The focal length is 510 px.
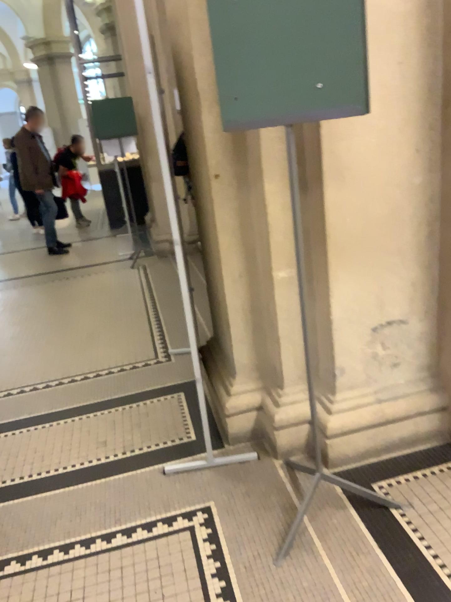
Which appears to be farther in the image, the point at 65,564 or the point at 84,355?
the point at 84,355

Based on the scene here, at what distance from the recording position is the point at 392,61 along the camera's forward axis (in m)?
1.78

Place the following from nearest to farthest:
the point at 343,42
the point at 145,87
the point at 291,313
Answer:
the point at 343,42 → the point at 145,87 → the point at 291,313

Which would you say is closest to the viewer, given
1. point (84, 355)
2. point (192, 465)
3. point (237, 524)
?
point (237, 524)

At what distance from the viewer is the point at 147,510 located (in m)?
2.07

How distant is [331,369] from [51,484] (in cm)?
136

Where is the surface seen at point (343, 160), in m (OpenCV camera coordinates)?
(0.43, -0.51, 1.86)

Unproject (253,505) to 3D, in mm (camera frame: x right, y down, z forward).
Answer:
(109, 825, 2021)

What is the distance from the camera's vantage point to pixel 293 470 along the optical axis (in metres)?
2.19

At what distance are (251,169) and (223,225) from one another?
0.88ft

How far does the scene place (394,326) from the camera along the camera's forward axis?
2125 mm

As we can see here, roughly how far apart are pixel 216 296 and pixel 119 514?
1.03 m

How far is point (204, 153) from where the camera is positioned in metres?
2.11

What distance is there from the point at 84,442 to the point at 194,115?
5.53 ft

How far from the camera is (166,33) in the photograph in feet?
6.92

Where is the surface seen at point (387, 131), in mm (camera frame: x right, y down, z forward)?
(594, -617, 1862)

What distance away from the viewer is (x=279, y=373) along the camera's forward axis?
2.31m

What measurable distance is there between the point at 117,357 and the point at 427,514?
229cm

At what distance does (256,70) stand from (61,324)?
10.9 ft

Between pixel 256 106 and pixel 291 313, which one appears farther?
pixel 291 313

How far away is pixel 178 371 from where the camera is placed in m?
3.23

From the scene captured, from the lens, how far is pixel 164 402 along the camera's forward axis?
286 centimetres
